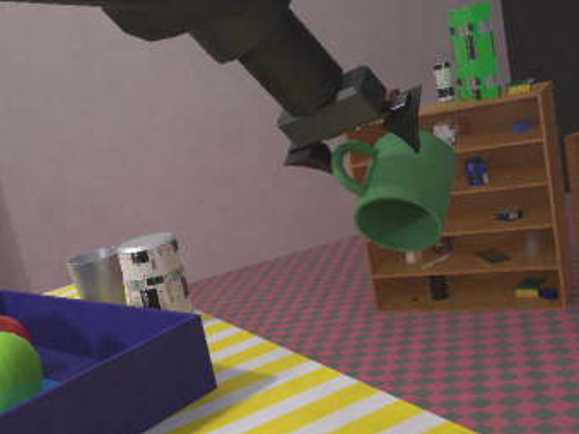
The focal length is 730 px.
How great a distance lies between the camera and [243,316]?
295.4cm

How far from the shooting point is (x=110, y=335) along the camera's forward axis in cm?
77.5

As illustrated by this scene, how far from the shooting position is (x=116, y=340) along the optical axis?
769mm

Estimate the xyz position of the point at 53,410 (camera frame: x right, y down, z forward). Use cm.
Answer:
(-18.6, 15.3, 55.2)

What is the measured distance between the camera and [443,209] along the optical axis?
2.052 feet

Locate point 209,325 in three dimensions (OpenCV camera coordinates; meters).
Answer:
(-0.098, 0.131, 0.868)

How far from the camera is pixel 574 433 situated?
173.9 centimetres

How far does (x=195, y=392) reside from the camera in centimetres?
66.4

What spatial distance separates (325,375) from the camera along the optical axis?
0.67 metres

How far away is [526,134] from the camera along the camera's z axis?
8.143ft

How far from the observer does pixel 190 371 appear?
0.66m
